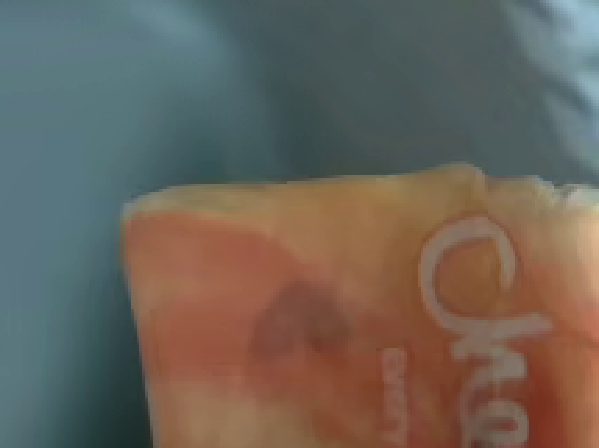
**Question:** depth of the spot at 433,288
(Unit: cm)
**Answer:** 7.4 cm

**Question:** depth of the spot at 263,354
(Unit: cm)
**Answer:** 7.8 cm

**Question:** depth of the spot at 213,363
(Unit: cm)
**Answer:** 7.9 cm

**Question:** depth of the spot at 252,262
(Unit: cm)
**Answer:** 8.0 cm

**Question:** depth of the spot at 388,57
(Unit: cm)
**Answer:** 35.0 cm

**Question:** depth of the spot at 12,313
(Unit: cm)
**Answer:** 36.0 cm

